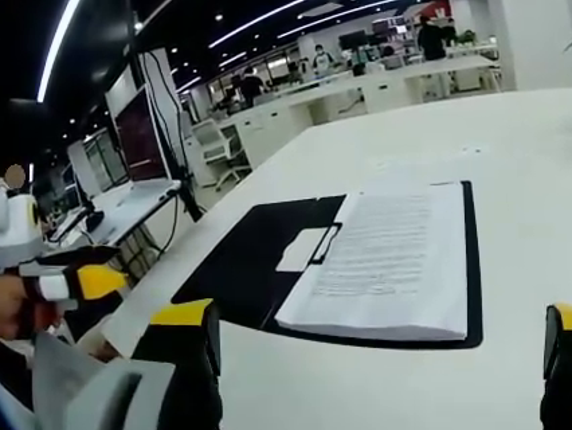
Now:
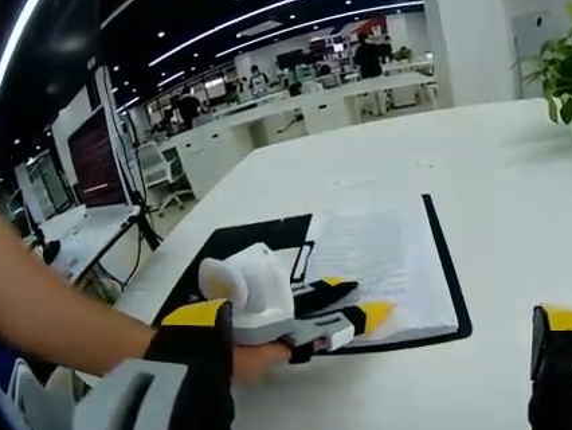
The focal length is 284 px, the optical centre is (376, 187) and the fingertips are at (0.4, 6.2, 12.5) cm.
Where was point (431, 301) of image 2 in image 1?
[445, 298]
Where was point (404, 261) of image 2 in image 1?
[428, 249]
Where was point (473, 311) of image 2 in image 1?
[490, 314]
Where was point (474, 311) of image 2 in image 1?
[491, 315]
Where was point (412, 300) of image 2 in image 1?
[426, 293]
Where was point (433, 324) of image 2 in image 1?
[441, 325]
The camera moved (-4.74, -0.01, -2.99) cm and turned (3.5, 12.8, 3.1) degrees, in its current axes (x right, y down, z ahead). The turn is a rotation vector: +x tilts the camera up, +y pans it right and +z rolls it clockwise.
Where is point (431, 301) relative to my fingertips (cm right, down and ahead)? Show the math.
Same point in image 1: (445, 298)
Lens distortion: small
Without the rotation = (445, 298) rotated by (-3.5, -12.8, -3.1) degrees = (387, 313)
Parallax in x = 387 - 431 = -44 px
Pixels from centre = 387 - 376 = 11 px
Depth = (focal length × move right - pixels from centre × move ahead) / parallax = (284 × (-4.74) - 11 × (-2.99)) / (-44) = (-1346.16 - (-32.89)) / (-44) = -1313.27 / (-44) = 29.8 cm
Right of the camera ≈ 6.3 cm
Down from the camera ≈ 12.8 cm
Offset = (right, down, depth) - fingertips = (6.3, 12.8, 29.8) - (0.4, 6.2, 12.5) = (5.9, 6.6, 17.3) cm
Between the fingers? no
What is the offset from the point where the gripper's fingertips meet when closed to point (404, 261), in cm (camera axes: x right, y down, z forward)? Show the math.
Same point in image 1: (428, 249)
Lens distortion: small
Without the rotation = (428, 249) rotated by (-3.5, -12.8, -3.1) degrees = (368, 265)
Parallax in x = 368 - 404 = -36 px
Pixels from centre = 368 - 376 = -8 px
Depth = (focal length × move right - pixels from centre × move ahead) / parallax = (284 × (-4.74) - (-8) × (-2.99)) / (-36) = (-1346.16 - 23.92) / (-36) = -1370.08 / (-36) = 38.1 cm
Right of the camera ≈ 3.9 cm
Down from the camera ≈ 10.1 cm
Offset = (right, down, depth) - fingertips = (3.9, 10.1, 38.1) - (0.4, 6.2, 12.5) = (3.5, 3.9, 25.6) cm
Between the fingers? no
